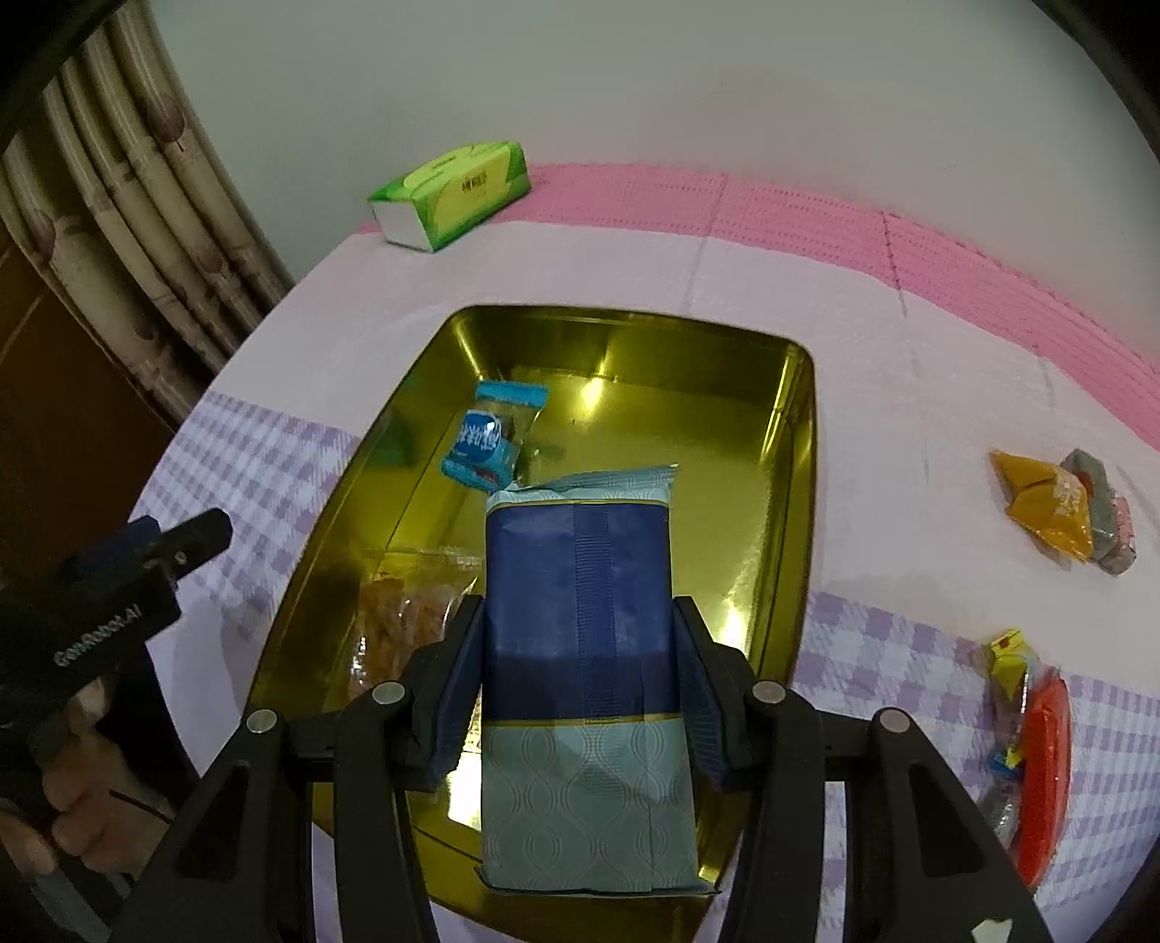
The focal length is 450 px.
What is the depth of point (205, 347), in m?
0.65
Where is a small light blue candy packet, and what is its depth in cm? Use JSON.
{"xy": [481, 460], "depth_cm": 19.5}
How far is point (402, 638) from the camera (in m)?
0.16
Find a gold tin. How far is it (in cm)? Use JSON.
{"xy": [718, 400], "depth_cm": 21.0}
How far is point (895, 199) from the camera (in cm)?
27.3
